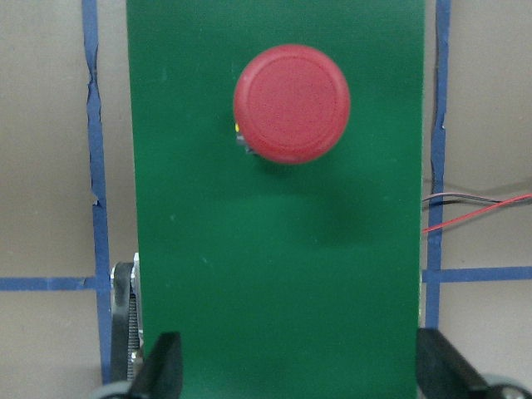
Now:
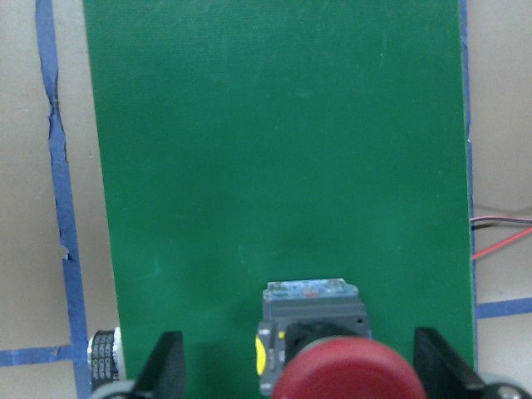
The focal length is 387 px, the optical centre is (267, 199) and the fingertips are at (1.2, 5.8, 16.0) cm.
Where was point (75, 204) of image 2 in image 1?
[105, 160]
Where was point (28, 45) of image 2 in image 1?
[74, 23]
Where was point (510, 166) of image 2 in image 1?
[479, 151]
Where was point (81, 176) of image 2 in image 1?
[111, 136]
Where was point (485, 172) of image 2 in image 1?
[455, 155]
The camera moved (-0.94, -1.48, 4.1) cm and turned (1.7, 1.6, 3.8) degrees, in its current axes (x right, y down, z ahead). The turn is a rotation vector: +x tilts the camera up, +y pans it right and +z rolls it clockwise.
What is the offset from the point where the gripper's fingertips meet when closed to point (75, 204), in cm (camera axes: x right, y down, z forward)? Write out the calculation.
Match in image 1: (105, 160)
Lens distortion: small
Corrected for the turn = (105, 160) rotated by (-1.7, -1.6, -3.8) degrees = (91, 182)
Disparity in y = 182 - 204 = -22 px
Pixels from centre = 182 - 199 = -17 px
Depth = (focal length * move down - pixels from centre * move ahead) / disparity = (387 * (-1.48) - (-17) * 4.1) / (-22) = (-572.76 - (-69.7)) / (-22) = -503.06 / (-22) = 22.9 cm
Right of the camera = (x - centre x) * depth / focal length = (75 - 267) * 22.9 / 387 = -11.4 cm
Down from the camera = (y - centre y) * depth / focal length = (204 - 199) * 22.9 / 387 = 0.3 cm
Offset = (right, down, depth) - fingertips = (-11.4, 0.3, 22.9) - (1.2, 5.8, 16.0) = (-12.6, -5.5, 6.9) cm
Between the fingers? no
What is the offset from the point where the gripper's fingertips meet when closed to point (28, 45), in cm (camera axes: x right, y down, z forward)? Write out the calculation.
Match in image 1: (74, 23)
Lens distortion: small
Corrected for the turn = (74, 23) rotated by (-1.7, -1.6, -3.8) degrees = (52, 48)
Disparity in x = 52 - 28 = 24 px
Pixels from centre = 52 - 267 = -215 px
Depth = (focal length * move right - pixels from centre * move ahead) / disparity = (387 * (-0.94) - (-215) * 4.1) / 24 = (-363.78 - (-881.5)) / 24 = 517.72 / 24 = 21.6 cm
Right of the camera = (x - centre x) * depth / focal length = (28 - 267) * 21.6 / 387 = -13.3 cm
Down from the camera = (y - centre y) * depth / focal length = (45 - 199) * 21.6 / 387 = -8.6 cm
Offset = (right, down, depth) - fingertips = (-13.3, -8.6, 21.6) - (1.2, 5.8, 16.0) = (-14.5, -14.4, 5.6) cm
Between the fingers? no
